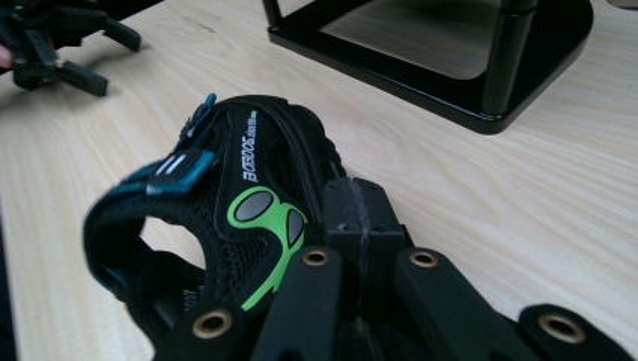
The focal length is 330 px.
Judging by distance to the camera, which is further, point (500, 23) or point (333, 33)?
point (333, 33)

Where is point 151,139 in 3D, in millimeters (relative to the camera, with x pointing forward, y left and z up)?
(291, 149, 37)

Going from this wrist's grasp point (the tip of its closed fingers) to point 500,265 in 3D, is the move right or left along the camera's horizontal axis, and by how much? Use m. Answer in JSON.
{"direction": "right", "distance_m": 0.083}

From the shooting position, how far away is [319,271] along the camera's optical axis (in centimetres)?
6.8

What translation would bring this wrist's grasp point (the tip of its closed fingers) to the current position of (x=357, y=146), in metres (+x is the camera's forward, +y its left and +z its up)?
(0.124, -0.019, 0.031)

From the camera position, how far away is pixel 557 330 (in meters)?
0.055

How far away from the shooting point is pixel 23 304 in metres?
0.202

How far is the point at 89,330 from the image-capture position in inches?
7.19

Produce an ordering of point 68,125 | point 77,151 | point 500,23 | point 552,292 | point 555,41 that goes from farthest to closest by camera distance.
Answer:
point 68,125 > point 77,151 > point 555,41 > point 500,23 > point 552,292

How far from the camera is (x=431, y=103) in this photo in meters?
0.239

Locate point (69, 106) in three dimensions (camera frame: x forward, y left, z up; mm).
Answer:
(361, 276, 82)

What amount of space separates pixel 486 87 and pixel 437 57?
9.5cm

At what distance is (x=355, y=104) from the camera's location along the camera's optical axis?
0.873 ft

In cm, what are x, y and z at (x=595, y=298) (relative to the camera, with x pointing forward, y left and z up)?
(14.8, -12.6, -5.4)

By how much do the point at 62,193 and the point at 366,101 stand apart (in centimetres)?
26.0

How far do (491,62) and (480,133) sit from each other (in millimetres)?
48

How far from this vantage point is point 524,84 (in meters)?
0.226

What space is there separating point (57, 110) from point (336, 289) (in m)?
0.428

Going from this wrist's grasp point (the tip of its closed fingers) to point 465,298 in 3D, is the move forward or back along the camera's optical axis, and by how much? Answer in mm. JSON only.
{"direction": "back", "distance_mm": 53}

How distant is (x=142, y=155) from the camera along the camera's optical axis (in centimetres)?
27.8

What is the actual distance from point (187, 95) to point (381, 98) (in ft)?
0.633

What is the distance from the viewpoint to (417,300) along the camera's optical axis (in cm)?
6.2

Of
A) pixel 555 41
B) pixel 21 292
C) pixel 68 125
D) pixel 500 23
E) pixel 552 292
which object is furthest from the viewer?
pixel 68 125

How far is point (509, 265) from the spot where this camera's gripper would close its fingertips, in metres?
0.108

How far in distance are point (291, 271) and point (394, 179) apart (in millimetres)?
154

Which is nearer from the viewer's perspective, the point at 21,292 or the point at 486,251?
the point at 486,251

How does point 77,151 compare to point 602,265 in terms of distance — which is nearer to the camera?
point 602,265
